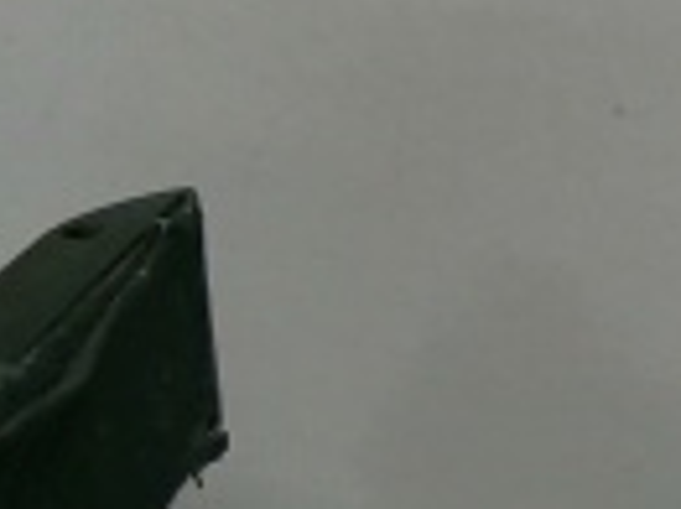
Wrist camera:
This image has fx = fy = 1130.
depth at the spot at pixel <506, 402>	131 mm.
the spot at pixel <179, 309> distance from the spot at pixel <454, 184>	62 mm.
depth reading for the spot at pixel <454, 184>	147 mm.
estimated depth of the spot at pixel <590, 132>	148 mm.
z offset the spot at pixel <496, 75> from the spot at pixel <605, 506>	31 mm.
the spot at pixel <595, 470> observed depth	126 mm.
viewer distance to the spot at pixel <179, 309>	93 mm.
